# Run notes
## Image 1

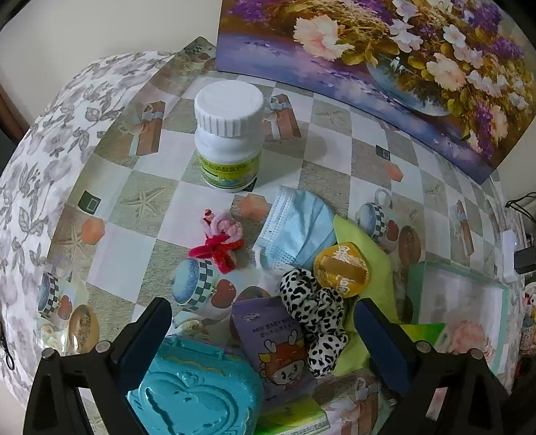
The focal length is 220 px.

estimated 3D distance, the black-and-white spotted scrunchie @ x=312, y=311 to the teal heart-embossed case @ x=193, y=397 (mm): 106
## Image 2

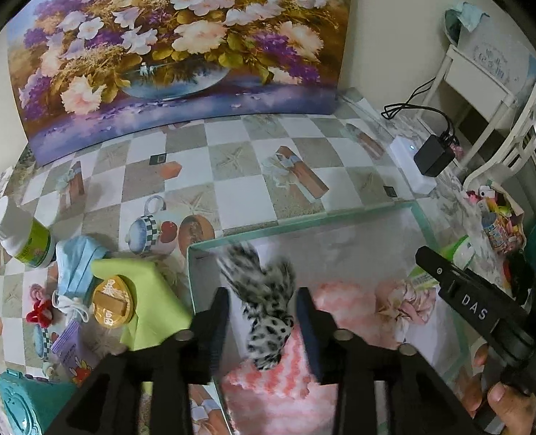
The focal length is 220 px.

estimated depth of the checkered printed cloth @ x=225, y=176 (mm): 275
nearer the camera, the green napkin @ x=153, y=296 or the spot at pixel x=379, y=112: green napkin @ x=153, y=296
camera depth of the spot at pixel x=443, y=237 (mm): 285
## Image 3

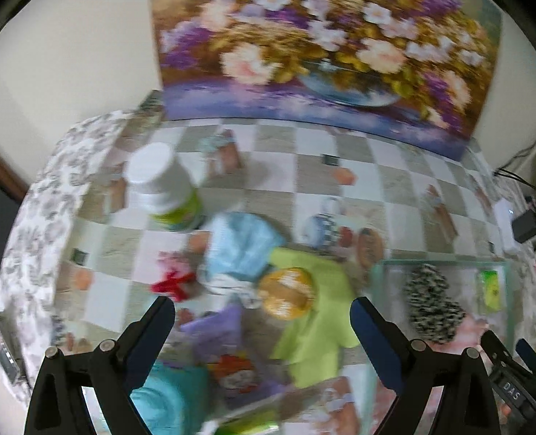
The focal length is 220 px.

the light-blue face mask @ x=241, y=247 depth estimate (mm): 225
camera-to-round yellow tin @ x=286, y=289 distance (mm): 206
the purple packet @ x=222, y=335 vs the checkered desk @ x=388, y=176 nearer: purple packet
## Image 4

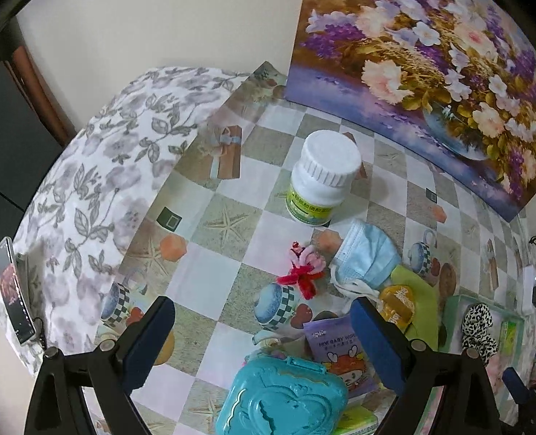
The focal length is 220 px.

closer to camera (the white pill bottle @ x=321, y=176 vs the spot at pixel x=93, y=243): white pill bottle @ x=321, y=176
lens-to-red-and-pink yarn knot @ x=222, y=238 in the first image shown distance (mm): 190
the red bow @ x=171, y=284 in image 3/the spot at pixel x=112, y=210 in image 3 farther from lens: spot at pixel x=112, y=210 in image 3
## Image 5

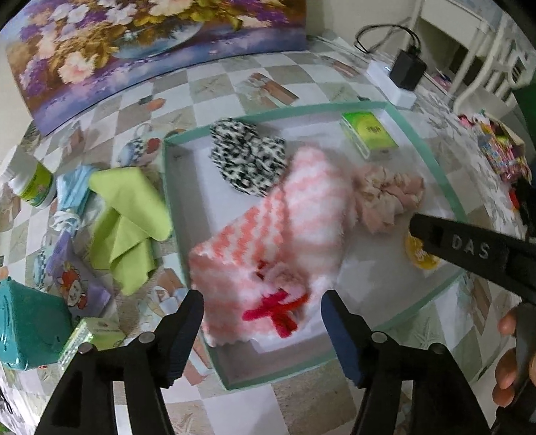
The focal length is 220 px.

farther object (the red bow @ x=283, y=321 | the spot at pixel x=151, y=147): spot at pixel x=151, y=147
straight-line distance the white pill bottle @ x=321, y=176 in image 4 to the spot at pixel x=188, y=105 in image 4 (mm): 303
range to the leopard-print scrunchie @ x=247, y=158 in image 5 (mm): 193
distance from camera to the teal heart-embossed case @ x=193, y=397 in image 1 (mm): 83
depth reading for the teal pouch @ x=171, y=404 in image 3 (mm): 98
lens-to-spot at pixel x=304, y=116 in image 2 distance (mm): 378
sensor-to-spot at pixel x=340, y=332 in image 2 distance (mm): 76
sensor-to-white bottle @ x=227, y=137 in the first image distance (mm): 153
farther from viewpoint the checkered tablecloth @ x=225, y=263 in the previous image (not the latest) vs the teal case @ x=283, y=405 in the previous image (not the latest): checkered tablecloth
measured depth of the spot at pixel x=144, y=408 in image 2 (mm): 127
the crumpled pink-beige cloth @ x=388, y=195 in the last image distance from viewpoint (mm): 194
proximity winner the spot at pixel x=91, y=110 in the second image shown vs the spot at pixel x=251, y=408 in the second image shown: spot at pixel x=251, y=408 in the second image shown
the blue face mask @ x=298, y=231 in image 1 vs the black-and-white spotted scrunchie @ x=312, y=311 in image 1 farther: blue face mask
